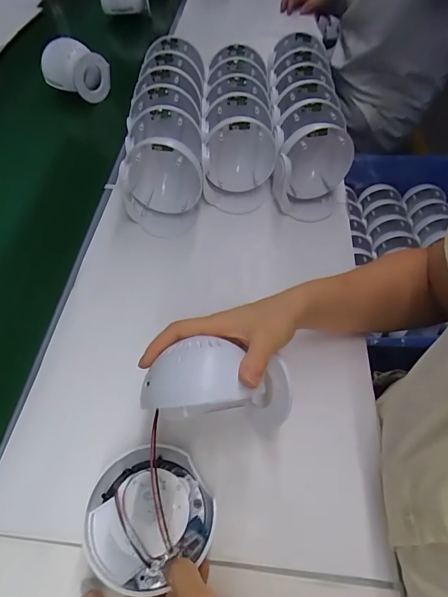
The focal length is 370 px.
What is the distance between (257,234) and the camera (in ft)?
1.854

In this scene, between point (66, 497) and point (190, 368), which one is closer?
point (190, 368)

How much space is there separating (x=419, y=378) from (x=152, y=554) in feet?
0.817

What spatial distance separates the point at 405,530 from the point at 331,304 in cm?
19.6

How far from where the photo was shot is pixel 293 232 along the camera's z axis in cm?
56.2

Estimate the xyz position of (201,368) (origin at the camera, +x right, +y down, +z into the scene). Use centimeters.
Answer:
(-1.8, 5.6, 29.3)

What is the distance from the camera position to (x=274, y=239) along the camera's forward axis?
568 mm

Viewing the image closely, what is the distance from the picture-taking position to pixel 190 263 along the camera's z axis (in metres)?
0.580

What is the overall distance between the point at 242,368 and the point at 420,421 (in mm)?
136

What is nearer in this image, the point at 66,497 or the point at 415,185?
the point at 66,497

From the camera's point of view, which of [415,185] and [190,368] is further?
[415,185]

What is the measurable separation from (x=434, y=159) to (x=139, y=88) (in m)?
0.691

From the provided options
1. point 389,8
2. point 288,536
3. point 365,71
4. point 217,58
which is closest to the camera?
point 288,536

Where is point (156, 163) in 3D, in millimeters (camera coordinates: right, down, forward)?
(-93, -187, 509)

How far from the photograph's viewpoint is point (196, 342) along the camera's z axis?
31.3cm

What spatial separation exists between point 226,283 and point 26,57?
82.2 cm

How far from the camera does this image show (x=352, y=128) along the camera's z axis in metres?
0.937

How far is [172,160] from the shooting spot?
1.646ft

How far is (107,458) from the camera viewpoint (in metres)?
0.565

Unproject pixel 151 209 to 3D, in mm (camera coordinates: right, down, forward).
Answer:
(-107, -133, 548)

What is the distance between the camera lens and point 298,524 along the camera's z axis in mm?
346

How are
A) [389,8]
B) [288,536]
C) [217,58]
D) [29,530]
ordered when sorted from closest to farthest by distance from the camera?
[288,536]
[29,530]
[217,58]
[389,8]

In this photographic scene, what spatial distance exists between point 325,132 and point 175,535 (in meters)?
0.483
